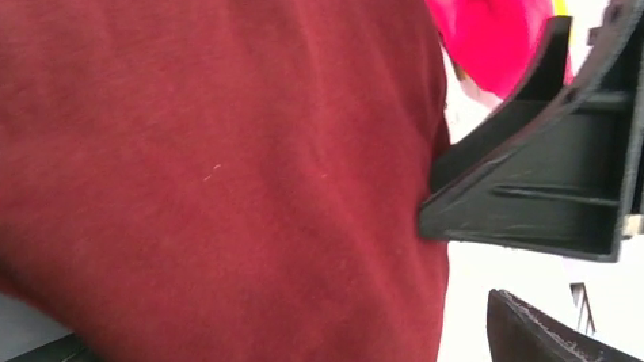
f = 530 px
end effector approach offset of the maroon cloth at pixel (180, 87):
3.1 centimetres.
the maroon cloth left-right offset from the jaws:
Left by 3.6 centimetres.
